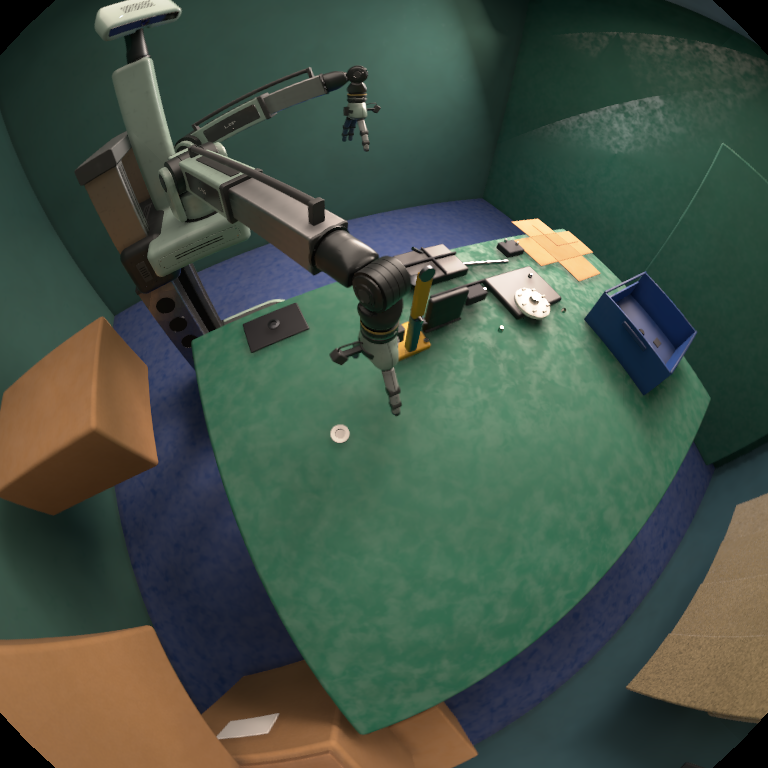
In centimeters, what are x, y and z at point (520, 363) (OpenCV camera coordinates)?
(39.4, -5.9, 81.9)

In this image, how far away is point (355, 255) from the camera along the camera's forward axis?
0.372m

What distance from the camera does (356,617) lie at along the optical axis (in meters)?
0.493

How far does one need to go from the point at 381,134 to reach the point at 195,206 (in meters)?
1.970

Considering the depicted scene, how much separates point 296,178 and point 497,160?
6.587 ft

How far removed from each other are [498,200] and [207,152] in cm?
307.8

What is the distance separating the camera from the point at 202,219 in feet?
1.979

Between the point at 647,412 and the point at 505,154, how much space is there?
2779 mm

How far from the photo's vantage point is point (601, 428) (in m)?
0.728

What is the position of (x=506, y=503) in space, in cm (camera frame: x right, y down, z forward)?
(28.2, 27.5, 62.6)

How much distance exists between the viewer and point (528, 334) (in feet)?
2.875

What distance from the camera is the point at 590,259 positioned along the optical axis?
3.807 ft

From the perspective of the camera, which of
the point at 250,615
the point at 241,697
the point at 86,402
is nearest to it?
the point at 86,402

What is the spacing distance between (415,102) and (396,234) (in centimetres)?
116.4

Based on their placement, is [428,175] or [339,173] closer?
[339,173]

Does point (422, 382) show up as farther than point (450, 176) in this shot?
No

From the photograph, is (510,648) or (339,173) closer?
(510,648)

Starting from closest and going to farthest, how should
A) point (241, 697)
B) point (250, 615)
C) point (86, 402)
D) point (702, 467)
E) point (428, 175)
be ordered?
point (86, 402) → point (241, 697) → point (250, 615) → point (702, 467) → point (428, 175)

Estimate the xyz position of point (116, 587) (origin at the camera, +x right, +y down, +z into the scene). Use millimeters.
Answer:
(-1259, 958, 798)

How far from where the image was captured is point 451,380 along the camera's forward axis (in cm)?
77.8

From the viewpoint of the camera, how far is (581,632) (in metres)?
0.956

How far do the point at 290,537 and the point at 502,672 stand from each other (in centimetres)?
131.4

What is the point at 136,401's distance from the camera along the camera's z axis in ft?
2.109
